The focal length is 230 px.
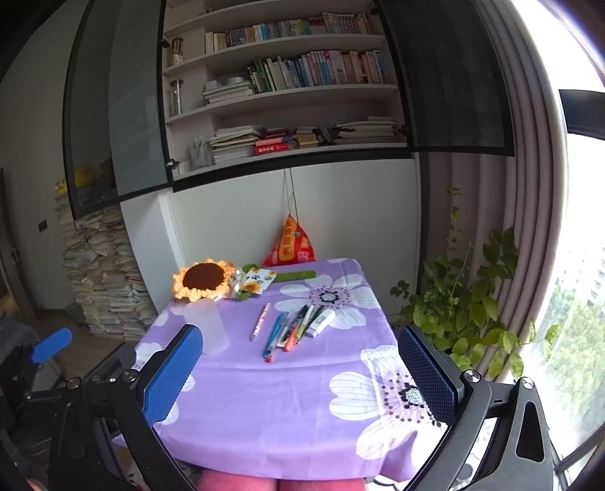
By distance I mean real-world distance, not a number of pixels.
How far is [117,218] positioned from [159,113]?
0.545 m

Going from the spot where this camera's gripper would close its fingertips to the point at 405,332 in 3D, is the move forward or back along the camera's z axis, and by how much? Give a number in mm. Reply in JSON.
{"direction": "back", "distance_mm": 28}

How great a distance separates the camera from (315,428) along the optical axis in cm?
25.7

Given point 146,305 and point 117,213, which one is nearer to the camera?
point 117,213

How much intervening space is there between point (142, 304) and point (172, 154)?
834mm

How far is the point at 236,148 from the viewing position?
846 mm

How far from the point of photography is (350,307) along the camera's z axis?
51.2 centimetres

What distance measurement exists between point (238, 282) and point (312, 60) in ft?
3.258

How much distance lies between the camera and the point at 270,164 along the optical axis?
0.841 meters

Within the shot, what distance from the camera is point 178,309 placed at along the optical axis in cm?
58.7

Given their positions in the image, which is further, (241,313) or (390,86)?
(390,86)

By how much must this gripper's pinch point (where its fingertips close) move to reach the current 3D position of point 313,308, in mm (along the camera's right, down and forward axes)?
(28, 77, 390)

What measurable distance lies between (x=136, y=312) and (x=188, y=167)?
0.898 meters

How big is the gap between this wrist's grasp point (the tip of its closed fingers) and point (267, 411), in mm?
257

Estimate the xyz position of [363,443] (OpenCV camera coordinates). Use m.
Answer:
(0.082, 0.240, 0.222)

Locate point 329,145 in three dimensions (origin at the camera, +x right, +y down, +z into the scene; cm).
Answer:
(12.4, -47.8, 90.5)

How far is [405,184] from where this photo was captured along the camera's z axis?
859mm

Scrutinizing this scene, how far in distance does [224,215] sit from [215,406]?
73.9cm

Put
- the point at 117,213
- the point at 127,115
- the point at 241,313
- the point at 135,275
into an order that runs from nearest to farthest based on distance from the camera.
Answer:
the point at 241,313
the point at 127,115
the point at 117,213
the point at 135,275

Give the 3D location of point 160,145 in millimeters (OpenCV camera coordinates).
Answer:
(-578, -466, 757)

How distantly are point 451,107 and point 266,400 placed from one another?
93.2 centimetres

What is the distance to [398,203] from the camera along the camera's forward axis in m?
0.890

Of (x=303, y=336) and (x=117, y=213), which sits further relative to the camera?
(x=117, y=213)

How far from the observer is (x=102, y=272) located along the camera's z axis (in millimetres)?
1024

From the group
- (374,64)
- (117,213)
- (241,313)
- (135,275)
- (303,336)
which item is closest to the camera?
(303,336)

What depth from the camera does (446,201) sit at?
0.772 meters

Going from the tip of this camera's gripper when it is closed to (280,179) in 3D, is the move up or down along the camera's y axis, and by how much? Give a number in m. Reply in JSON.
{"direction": "up", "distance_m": 0.334}
